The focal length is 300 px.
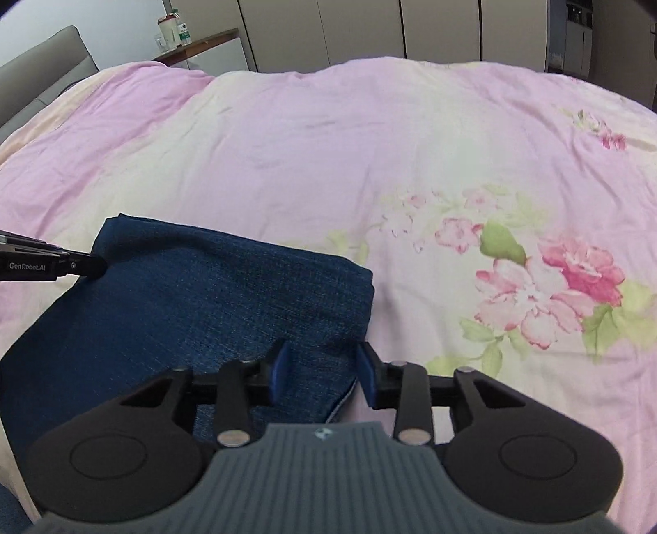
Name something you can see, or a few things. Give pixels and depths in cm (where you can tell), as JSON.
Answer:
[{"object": "cup", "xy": [168, 29]}, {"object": "quilt", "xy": [410, 164], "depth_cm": 26.6}, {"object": "pants", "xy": [197, 296], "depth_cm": 17.0}, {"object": "grey headboard", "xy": [37, 69]}]

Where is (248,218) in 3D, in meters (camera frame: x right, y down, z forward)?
(-0.067, -0.050, 0.257)

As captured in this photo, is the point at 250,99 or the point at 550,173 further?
the point at 250,99

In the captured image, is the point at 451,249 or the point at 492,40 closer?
the point at 451,249

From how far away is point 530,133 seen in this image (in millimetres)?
285

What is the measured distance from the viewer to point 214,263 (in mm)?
178

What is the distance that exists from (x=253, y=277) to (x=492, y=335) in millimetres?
139

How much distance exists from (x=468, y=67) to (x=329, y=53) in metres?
1.263

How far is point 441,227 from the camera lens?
21.2 cm

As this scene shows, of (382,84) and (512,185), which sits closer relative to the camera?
(512,185)

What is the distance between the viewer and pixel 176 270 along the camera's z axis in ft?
0.601

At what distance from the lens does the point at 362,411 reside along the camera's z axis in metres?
0.130

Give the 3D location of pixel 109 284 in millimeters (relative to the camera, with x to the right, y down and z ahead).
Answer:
(-163, 6, 189)

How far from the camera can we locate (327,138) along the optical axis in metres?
0.322

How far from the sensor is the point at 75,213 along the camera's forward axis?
33.9 cm

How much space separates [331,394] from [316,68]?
1.813m

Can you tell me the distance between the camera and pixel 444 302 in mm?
175

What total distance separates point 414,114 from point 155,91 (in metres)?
0.625
